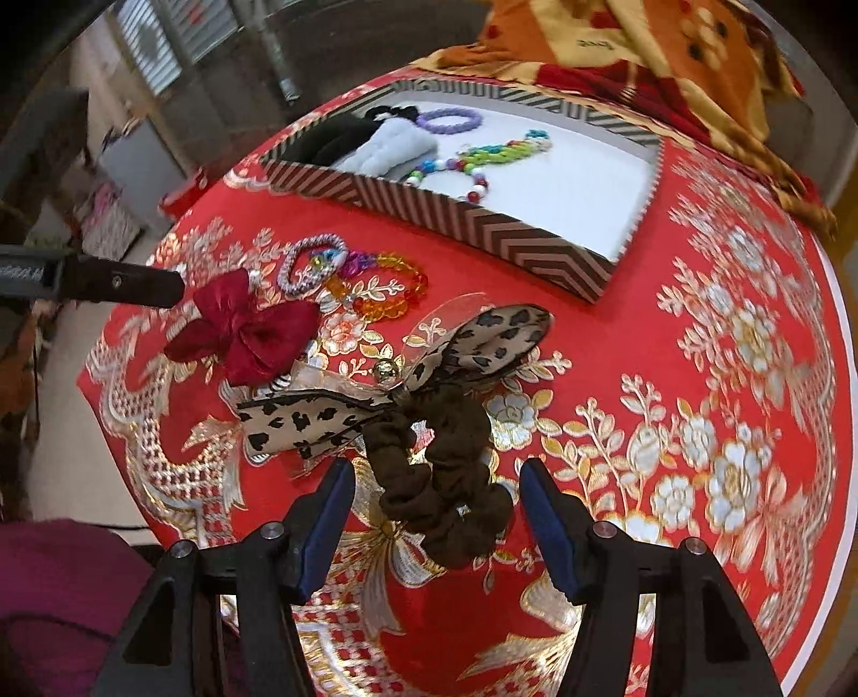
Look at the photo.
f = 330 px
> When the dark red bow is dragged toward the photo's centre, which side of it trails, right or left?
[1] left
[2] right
1
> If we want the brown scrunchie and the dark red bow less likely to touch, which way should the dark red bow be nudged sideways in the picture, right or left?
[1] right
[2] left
2
